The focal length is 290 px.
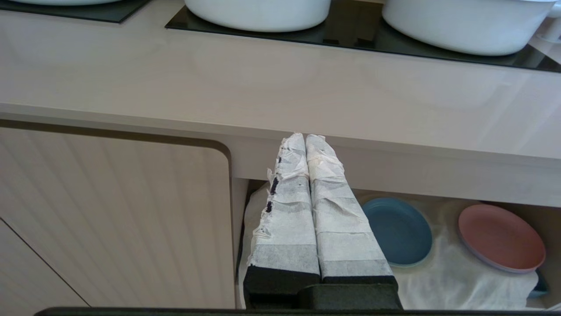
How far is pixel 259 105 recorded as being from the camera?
37.8 cm

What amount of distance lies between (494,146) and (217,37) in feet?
1.535

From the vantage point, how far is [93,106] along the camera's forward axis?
0.342 meters

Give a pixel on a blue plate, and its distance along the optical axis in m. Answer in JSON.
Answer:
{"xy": [396, 231], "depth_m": 0.771}

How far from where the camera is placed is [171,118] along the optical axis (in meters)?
0.341

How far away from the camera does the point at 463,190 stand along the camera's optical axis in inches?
16.77

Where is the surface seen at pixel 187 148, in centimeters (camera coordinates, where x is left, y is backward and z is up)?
(11.8, -35.9, 1.6)

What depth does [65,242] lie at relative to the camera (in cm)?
52.2

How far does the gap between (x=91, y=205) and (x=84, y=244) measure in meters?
0.135

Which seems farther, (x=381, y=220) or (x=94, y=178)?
(x=381, y=220)

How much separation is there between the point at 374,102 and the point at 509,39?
1.232ft

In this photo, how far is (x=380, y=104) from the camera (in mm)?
414

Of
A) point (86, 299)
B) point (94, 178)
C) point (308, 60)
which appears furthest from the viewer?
point (86, 299)

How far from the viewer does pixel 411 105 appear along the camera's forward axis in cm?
42.1

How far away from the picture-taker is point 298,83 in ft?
1.418

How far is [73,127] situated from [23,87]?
0.261 feet

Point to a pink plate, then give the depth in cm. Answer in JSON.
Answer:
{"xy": [499, 237], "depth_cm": 76.7}

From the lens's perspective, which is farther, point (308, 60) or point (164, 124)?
point (308, 60)

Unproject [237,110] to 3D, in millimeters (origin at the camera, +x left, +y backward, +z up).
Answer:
(56, -367, 66)
